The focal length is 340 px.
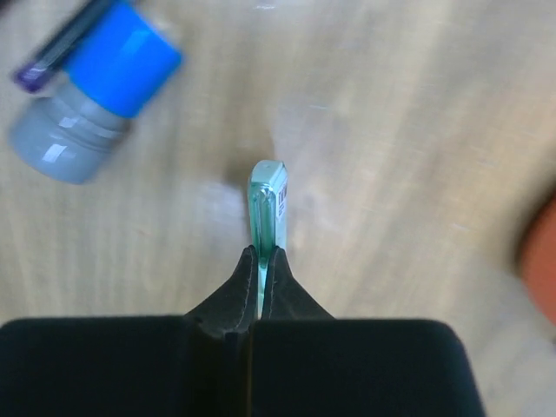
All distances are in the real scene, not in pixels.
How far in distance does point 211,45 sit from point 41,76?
0.07 metres

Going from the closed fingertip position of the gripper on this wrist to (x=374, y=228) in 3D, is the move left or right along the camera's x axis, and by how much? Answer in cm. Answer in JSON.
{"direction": "right", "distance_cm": 6.4}

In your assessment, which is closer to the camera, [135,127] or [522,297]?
[135,127]

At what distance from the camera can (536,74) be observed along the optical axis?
0.578 feet

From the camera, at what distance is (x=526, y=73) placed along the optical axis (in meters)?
0.17

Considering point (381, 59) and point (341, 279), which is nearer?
point (381, 59)

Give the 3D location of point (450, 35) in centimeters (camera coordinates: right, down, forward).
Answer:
(7.9, -8.2, 15.7)

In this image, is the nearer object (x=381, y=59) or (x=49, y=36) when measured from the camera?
(x=49, y=36)

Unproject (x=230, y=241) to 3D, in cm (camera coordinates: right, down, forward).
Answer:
(-2.8, 1.8, 19.2)

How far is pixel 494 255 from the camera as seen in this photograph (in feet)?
0.80

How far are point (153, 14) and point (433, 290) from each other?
0.24m

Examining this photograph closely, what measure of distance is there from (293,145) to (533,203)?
173 mm

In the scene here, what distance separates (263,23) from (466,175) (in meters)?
0.14

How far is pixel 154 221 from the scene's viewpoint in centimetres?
17.7

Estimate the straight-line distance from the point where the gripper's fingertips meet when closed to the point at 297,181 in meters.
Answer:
0.05

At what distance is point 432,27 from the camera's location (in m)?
0.15

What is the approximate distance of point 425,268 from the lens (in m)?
0.23

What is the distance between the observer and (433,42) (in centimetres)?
15.7

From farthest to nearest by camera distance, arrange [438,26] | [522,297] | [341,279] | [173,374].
[522,297], [341,279], [438,26], [173,374]

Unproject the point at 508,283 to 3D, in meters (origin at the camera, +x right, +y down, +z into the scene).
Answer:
(0.179, 0.057, 0.264)

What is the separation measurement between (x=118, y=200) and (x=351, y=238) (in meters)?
0.13

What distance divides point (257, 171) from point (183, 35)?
0.06 meters

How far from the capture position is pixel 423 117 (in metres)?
0.18

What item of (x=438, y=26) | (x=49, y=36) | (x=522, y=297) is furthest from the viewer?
(x=522, y=297)

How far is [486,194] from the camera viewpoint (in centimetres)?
21.2

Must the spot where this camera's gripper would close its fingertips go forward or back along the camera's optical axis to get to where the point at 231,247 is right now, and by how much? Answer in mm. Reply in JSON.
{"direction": "forward", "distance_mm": 45}

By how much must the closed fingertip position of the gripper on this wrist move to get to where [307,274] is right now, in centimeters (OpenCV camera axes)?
(2.4, 2.1, 6.7)
